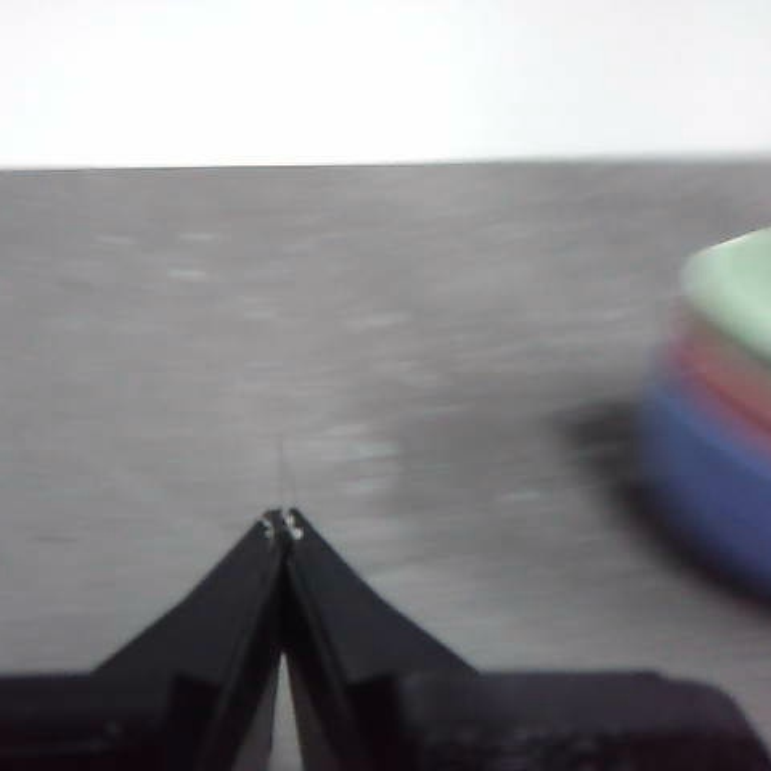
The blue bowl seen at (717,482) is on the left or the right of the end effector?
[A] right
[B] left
A
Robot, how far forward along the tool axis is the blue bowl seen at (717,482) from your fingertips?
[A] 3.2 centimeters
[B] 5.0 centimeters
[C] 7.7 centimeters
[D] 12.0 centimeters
D
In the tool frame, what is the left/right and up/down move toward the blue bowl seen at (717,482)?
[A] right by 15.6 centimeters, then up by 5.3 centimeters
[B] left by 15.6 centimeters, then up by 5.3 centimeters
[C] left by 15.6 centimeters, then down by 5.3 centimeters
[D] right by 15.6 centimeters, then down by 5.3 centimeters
D
